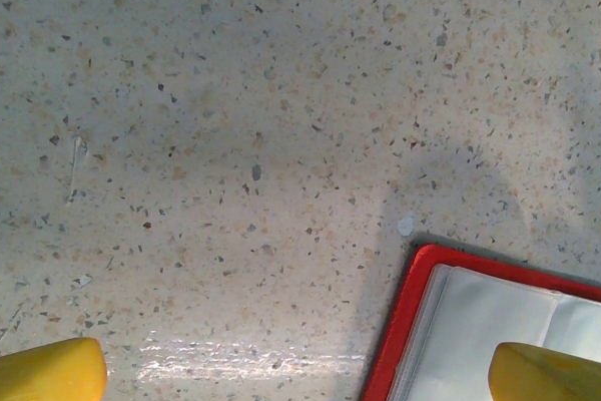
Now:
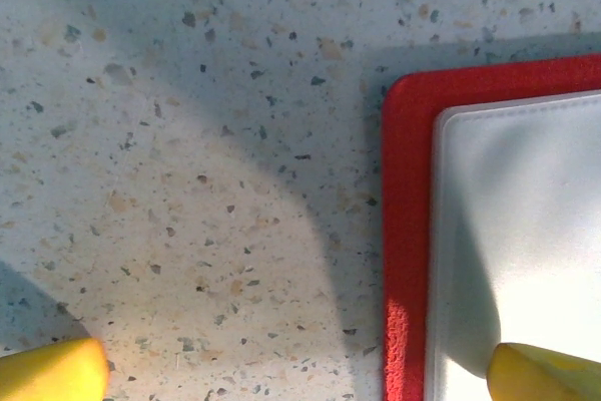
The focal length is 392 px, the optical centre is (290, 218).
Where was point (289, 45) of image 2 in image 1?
[351, 249]
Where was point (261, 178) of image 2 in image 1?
[323, 310]
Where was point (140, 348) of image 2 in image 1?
[228, 400]
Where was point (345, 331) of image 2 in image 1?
[345, 397]
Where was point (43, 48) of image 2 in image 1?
[234, 232]
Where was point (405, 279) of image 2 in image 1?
[383, 370]
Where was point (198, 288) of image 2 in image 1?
[274, 365]
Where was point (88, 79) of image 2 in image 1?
[252, 250]
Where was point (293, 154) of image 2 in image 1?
[341, 300]
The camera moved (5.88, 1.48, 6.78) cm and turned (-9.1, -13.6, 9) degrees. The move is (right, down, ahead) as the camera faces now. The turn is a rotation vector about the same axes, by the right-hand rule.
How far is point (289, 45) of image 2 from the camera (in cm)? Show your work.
Match in image 1: (351, 249)
Lens distortion: small
Without the rotation = (351, 249) rotated by (9.1, 13.6, -9) degrees = (451, 168)
Shift in x = 451 - 289 = 162 px
Pixels from centre = 451 - 290 = 161 px
Depth = (focal length * move right - pixels from centre * move ahead) / shift = (392 * 5.88 - 161 * 6.78) / 162 = (2304.96 - 1091.58) / 162 = 1213.38 / 162 = 7.5 cm
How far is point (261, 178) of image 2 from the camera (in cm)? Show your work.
Match in image 1: (323, 310)
Lens distortion: small
Without the rotation = (323, 310) rotated by (9.1, 13.6, -9) degrees = (428, 235)
Shift in x = 428 - 261 = 167 px
Pixels from centre = 428 - 290 = 138 px
Depth = (focal length * move right - pixels from centre * move ahead) / shift = (392 * 5.88 - 138 * 6.78) / 167 = (2304.96 - 935.64) / 167 = 1369.32 / 167 = 8.2 cm
